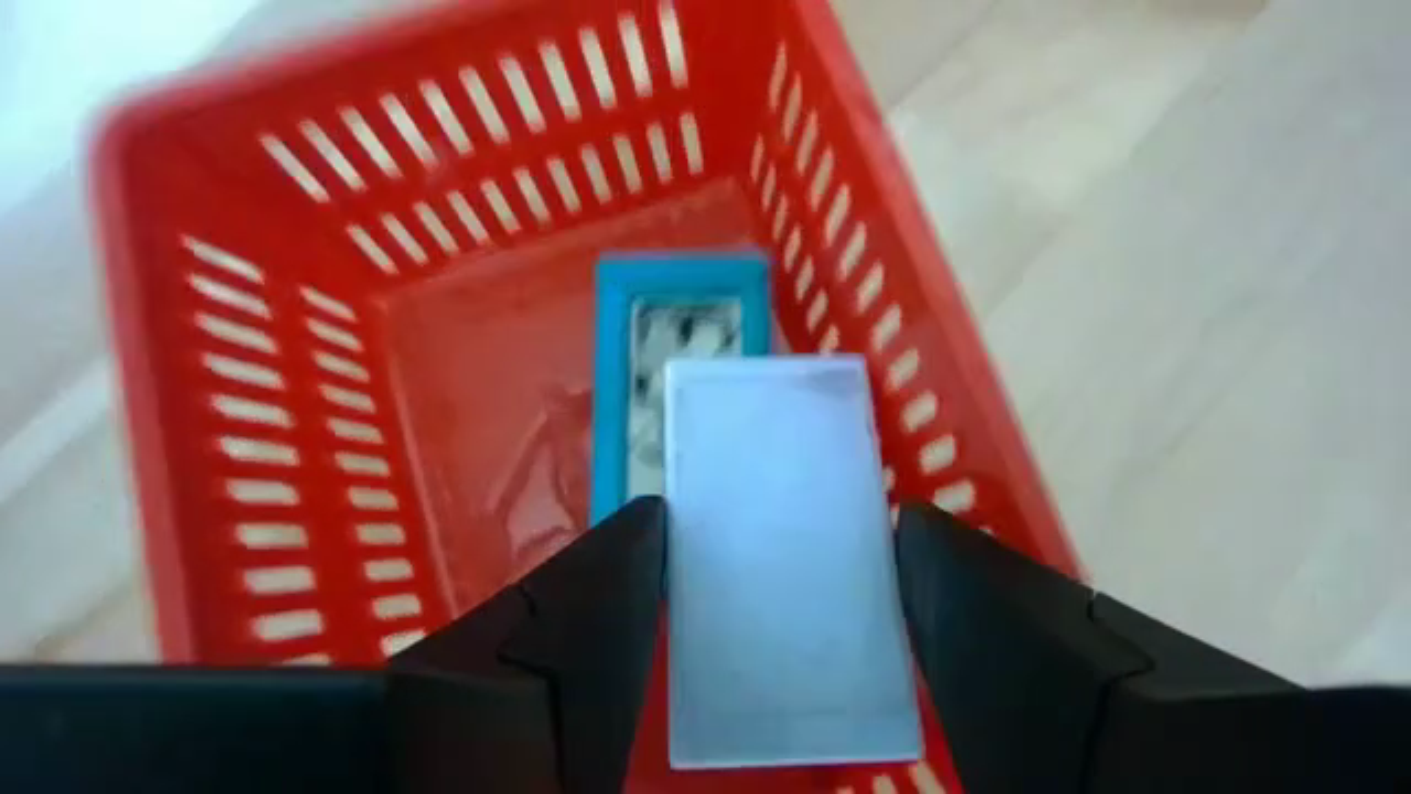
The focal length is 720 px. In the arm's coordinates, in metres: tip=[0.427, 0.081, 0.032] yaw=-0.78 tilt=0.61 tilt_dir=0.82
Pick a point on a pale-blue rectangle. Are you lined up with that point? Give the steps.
Pale-blue rectangle: pixel (772, 473)
Where the gripper would land if lowered straight down: (778, 528)
Offset right in the image ~ -0.001 m
Offset up in the image ~ 0.008 m
Image right, in the arm's axes = (cos(yaw), sin(yaw)) = (cos(-0.78), sin(-0.78)) = (0.711, -0.703)
Image up, in the arm's axes = (-sin(yaw), cos(yaw)) = (0.703, 0.711)
Move = offset right * image right + offset up * image up = -0.001 * (0.711, -0.703) + 0.008 * (0.703, 0.711) = (0.005, 0.006) m
New position = tip + move = (0.427, 0.081) + (0.005, 0.006) = (0.432, 0.087) m
Length of the move = sqrt(0.005**2 + 0.006**2) = 0.008 m
Lined up (within 0.02 m)? 0.008 < 0.02, so yes
